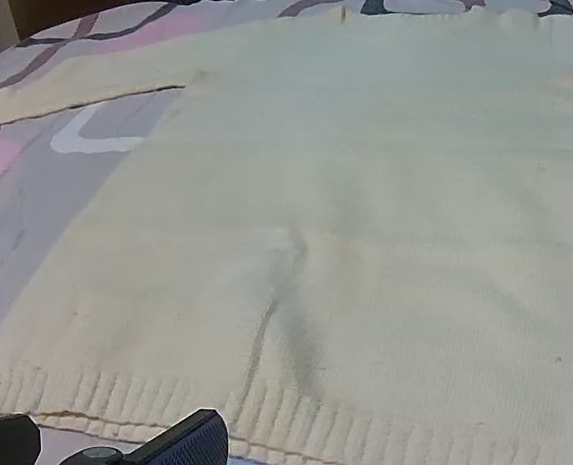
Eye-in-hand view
Question: Find the depth of point column 16, row 147. (in centimeters)
Answer: About 56.5 cm.

Question: How far is point column 512, row 148 located from point column 364, row 353 in centimeters?
Answer: About 20.6 cm.

Question: What's the z-distance of point column 364, row 353 from the camera in centimeters?
Answer: About 29.1 cm.

Question: Is point column 373, row 265 nearer to the point the photo was taken from than point column 343, row 62? Reply YES or NO.
Answer: YES.

Question: How far is point column 44, row 69 from where the picture was taken in centimeters?
Answer: About 73.5 cm.

Question: the depth at point column 512, row 148 in centimeters?
Answer: About 40.6 cm.

Question: camera to point column 257, row 76 distance pls
(in centimeters)
Answer: About 57.7 cm.

